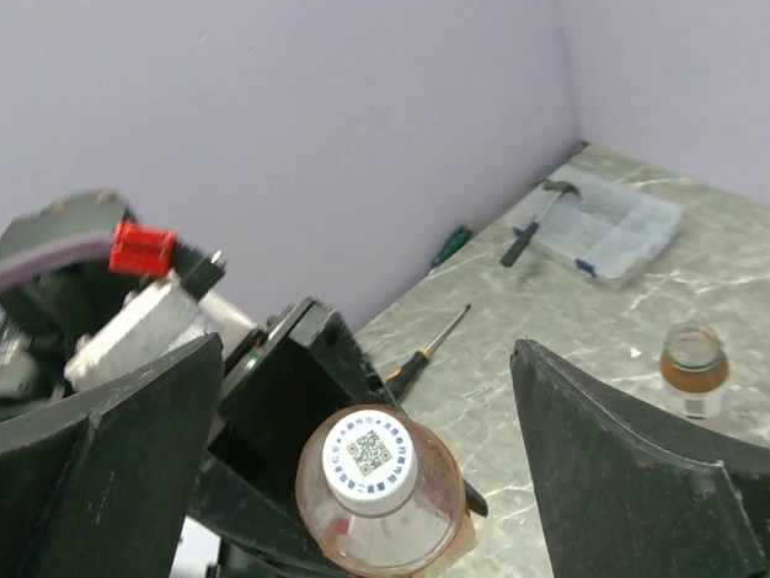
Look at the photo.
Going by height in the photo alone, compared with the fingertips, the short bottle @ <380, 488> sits lower.
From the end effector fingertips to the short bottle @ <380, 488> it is 0.05 m.
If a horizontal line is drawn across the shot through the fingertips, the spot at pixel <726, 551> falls below it.
